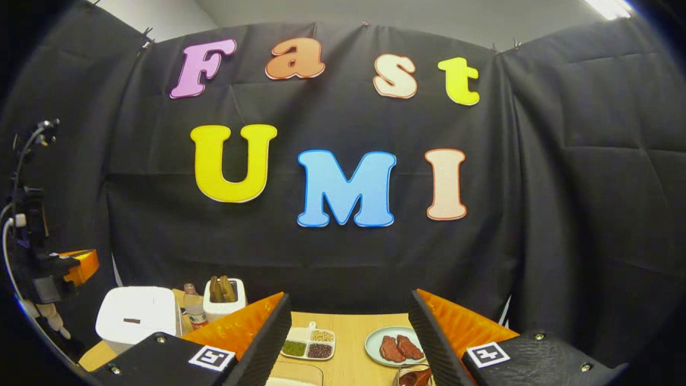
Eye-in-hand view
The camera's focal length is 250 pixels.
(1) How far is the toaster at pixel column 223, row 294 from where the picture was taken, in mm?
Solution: 570
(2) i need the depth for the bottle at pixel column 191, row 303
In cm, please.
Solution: 50.9
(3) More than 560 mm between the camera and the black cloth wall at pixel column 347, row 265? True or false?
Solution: True
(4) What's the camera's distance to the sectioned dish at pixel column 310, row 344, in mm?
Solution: 577
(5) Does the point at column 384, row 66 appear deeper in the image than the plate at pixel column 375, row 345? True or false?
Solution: True
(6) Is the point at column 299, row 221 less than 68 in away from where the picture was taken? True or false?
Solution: True
